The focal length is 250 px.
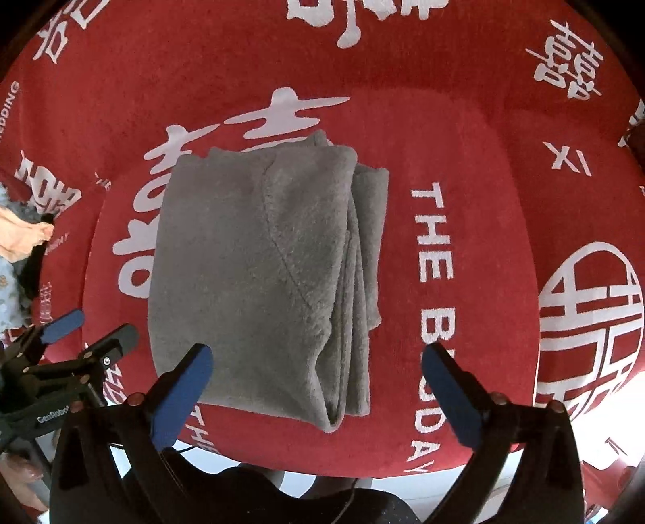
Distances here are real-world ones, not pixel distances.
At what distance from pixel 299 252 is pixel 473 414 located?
16.7cm

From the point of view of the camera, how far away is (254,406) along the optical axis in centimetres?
21.8

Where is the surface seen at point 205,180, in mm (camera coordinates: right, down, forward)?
(-152, -123, 288)

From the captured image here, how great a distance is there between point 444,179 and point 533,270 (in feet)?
0.536

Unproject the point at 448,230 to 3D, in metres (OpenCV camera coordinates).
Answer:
(0.138, -0.049, 0.248)

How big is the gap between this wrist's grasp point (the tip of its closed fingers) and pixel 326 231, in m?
0.095

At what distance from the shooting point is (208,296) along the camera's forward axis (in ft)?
0.806

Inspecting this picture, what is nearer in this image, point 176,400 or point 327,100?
point 176,400

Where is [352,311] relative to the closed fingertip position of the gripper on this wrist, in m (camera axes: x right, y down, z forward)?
(0.023, -0.007, 0.069)

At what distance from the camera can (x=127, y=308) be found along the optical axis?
30.5cm

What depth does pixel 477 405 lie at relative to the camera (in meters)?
0.063

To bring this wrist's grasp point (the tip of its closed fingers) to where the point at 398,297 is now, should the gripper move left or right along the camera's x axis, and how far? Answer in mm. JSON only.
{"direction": "right", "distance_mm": 74}

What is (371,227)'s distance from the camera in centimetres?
24.0

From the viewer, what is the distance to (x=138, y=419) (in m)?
0.055

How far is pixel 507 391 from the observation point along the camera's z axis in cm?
20.5

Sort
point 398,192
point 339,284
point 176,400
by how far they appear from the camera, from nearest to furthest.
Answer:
point 176,400, point 339,284, point 398,192

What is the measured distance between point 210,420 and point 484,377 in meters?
0.315

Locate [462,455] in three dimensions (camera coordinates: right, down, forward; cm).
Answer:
(16.4, 21.0, 20.2)

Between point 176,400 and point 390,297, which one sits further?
point 390,297

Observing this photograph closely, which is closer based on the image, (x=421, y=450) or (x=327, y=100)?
(x=421, y=450)

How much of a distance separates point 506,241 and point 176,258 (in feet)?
1.312

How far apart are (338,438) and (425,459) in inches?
4.16

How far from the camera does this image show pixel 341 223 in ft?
0.636

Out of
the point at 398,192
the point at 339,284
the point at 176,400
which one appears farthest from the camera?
the point at 398,192

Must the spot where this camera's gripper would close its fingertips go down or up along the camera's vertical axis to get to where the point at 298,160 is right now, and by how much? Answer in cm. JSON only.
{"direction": "up", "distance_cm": 15.0}

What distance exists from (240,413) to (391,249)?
244mm

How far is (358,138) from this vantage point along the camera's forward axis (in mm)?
303
